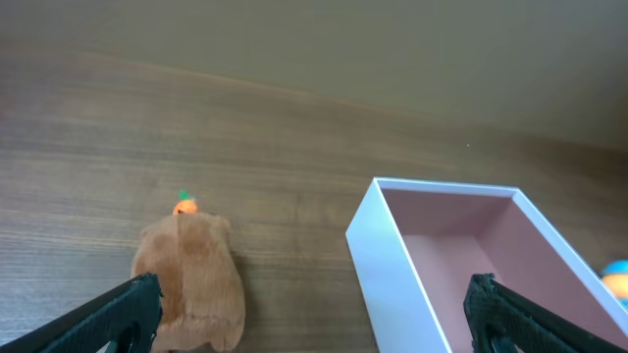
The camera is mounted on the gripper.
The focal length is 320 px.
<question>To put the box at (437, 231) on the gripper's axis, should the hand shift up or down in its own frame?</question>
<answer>The gripper should go down.</answer>
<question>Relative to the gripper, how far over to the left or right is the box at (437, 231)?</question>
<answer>Best guess: 0.153 metres right.</answer>
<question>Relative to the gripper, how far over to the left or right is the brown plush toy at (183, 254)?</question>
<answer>Best guess: 0.084 metres left.</answer>
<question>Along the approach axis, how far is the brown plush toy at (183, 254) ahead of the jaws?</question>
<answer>Approx. 0.092 metres.</answer>
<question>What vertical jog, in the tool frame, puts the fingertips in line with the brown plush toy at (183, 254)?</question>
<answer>Move 0.064 metres down.</answer>
